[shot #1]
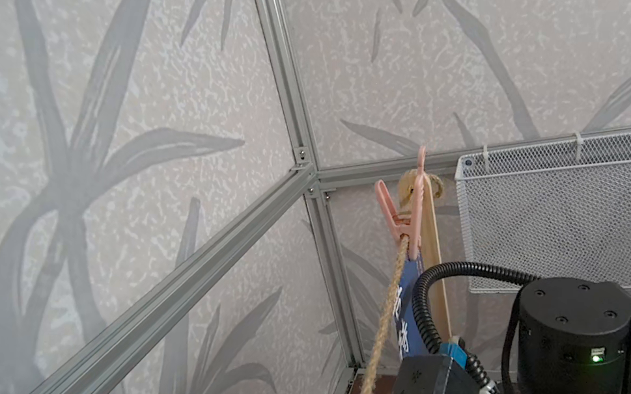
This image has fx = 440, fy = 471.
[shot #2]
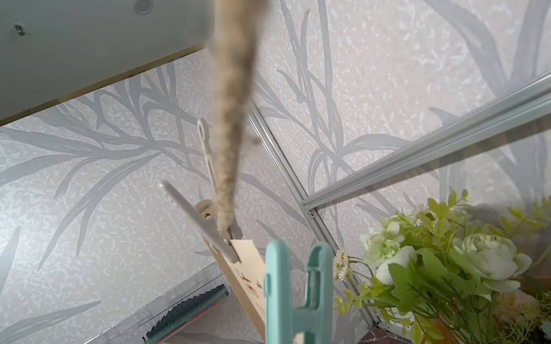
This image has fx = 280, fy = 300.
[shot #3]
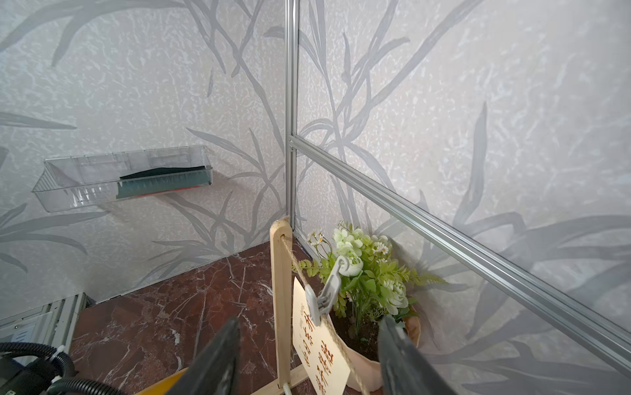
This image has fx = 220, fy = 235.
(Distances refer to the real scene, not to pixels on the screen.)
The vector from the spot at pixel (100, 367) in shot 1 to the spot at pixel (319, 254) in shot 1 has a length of 0.496m.
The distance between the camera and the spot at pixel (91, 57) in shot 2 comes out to 1.986m.
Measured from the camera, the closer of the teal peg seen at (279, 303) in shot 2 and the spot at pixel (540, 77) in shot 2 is the teal peg seen at (279, 303) in shot 2.
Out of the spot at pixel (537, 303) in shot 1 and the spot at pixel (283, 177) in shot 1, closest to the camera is the spot at pixel (537, 303) in shot 1.
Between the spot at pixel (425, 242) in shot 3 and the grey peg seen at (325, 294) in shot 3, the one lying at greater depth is the spot at pixel (425, 242) in shot 3.
